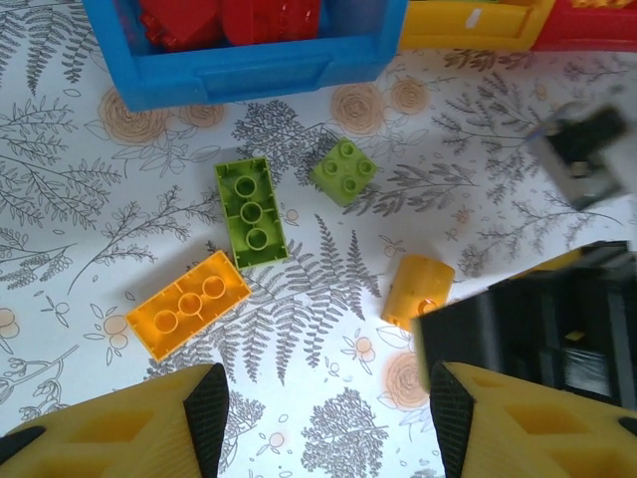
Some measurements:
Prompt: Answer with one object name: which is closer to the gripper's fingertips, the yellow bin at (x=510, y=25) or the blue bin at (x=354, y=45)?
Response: blue bin

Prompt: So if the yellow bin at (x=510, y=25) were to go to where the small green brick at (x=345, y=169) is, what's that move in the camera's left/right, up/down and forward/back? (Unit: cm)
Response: left 11, down 10, back 2

